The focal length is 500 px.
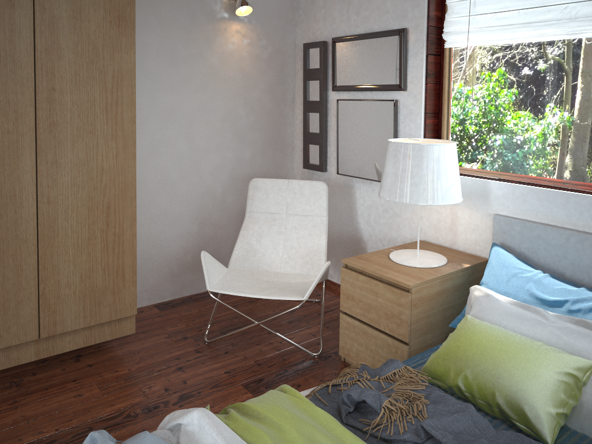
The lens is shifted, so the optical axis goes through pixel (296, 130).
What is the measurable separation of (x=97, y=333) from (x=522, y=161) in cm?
224

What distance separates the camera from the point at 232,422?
1409 mm

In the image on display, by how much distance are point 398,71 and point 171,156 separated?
1.49 m

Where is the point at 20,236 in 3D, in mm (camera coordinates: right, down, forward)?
(-1175, 453, 2152)

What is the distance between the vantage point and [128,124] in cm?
241

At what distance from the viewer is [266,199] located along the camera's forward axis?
10.3ft

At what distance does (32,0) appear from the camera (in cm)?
213

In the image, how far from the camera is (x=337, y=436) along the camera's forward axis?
1380 mm

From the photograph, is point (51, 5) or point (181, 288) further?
point (181, 288)

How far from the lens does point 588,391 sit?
1.55 meters

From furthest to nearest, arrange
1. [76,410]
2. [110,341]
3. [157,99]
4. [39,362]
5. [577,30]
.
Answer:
[157,99] > [110,341] > [39,362] > [577,30] > [76,410]

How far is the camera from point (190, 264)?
3314mm

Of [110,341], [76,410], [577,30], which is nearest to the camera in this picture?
[76,410]

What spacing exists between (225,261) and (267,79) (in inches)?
51.3

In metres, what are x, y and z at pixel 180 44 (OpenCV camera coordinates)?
(-0.73, -0.54, 3.18)

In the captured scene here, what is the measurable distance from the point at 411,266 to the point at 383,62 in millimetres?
1232

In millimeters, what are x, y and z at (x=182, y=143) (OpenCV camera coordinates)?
(-724, 81, 3231)

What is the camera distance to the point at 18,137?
2.13 meters

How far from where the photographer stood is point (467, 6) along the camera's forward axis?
272 centimetres

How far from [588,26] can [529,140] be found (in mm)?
593

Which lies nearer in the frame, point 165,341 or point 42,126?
point 42,126

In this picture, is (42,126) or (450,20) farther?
(450,20)

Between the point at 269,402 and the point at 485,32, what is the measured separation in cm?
203
